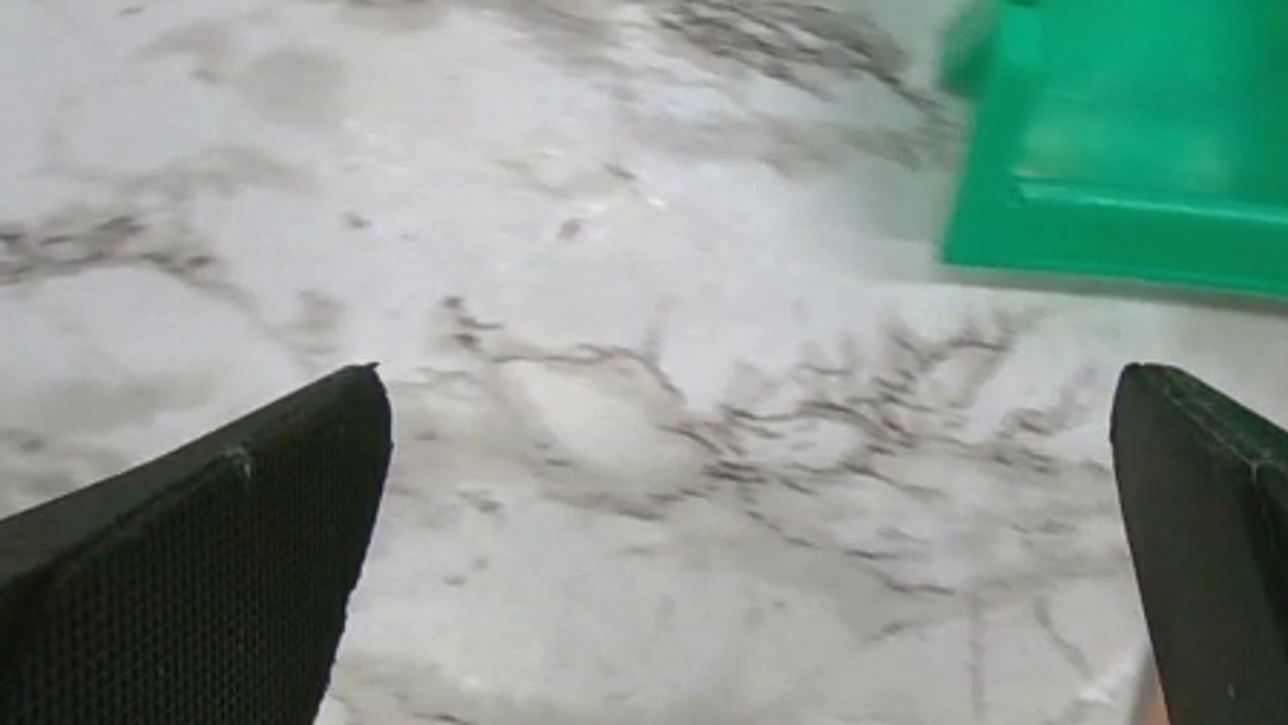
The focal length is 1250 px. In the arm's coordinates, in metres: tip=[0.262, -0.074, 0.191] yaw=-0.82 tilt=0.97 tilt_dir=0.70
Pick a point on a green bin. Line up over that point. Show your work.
Green bin: pixel (1243, 56)
Where the gripper would land: (724, 373)
Gap right in the image ≈ 0.144 m
Gap up in the image ≈ 0.087 m
Image right, in the arm's axes = (cos(yaw), sin(yaw)) = (cos(-0.82), sin(-0.82)) = (0.682, -0.731)
Image up, in the arm's axes = (-sin(yaw), cos(yaw)) = (0.731, 0.682)
Move = gap right × image right + gap up × image up = 0.144 × (0.682, -0.731) + 0.087 × (0.731, 0.682) = (0.162, -0.046) m
Target = tip + move = (0.262, -0.074) + (0.162, -0.046) = (0.424, -0.120) m
Distance to move = √(0.162² + (-0.046)²) = 0.168 m
Already lined up (within 0.02 m)? 0.168 ≥ 0.02, so no
